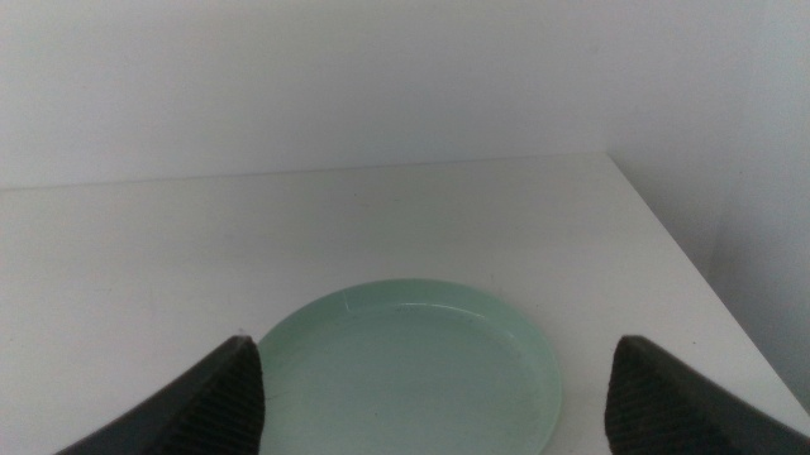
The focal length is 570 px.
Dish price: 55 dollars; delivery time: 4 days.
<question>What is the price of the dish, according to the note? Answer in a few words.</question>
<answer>55 dollars</answer>
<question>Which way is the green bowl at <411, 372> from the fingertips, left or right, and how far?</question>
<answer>Left 0.003m.</answer>
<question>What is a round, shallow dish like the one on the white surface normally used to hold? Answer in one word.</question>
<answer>Food</answer>
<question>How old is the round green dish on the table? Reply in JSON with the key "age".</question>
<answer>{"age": "can't tell from the photo"}</answer>
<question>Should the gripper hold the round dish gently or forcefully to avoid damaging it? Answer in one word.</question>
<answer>Gently</answer>
